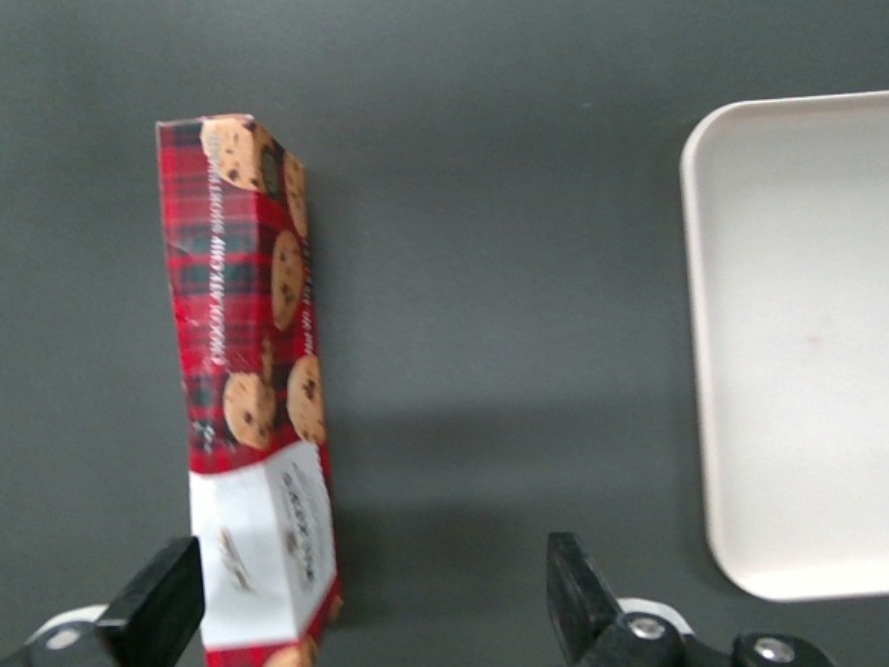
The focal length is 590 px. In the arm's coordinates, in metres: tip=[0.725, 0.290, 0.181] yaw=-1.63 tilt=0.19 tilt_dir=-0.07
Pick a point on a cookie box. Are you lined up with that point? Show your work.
Cookie box: pixel (249, 386)
Going straight down, the gripper lands at: (388, 452)
Error right in the picture ≈ -0.050 m
Error up in the picture ≈ 0.038 m
Picture right, in the arm's axes = (cos(yaw), sin(yaw)) = (cos(-1.63), sin(-1.63)) = (-0.059, -0.998)
Picture up, in the arm's axes = (-sin(yaw), cos(yaw)) = (0.998, -0.059)
Move = error right × picture right + error up × picture up = -0.050 × (-0.059, -0.998) + 0.038 × (0.998, -0.059) = (0.041, 0.048) m
Goal = tip + move = (0.725, 0.290) + (0.041, 0.048) = (0.766, 0.338) m
Distance to move = √(0.041² + 0.048²) = 0.063 m
Lined up (within 0.02 m)? 0.063 ≥ 0.02, so no
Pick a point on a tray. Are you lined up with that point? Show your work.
Tray: pixel (799, 356)
Going straight down, the gripper lands at: (388, 452)
Error right in the picture ≈ 0.220 m
Error up in the picture ≈ 0.048 m
Picture right, in the arm's axes = (cos(yaw), sin(yaw)) = (cos(-1.63), sin(-1.63)) = (-0.059, -0.998)
Picture up, in the arm's axes = (-sin(yaw), cos(yaw)) = (0.998, -0.059)
Move = error right × picture right + error up × picture up = 0.220 × (-0.059, -0.998) + 0.048 × (0.998, -0.059) = (0.035, -0.222) m
Goal = tip + move = (0.725, 0.290) + (0.035, -0.222) = (0.760, 0.068) m
Distance to move = √(0.035² + (-0.222)²) = 0.225 m
Lined up (within 0.02 m)? 0.225 ≥ 0.02, so no
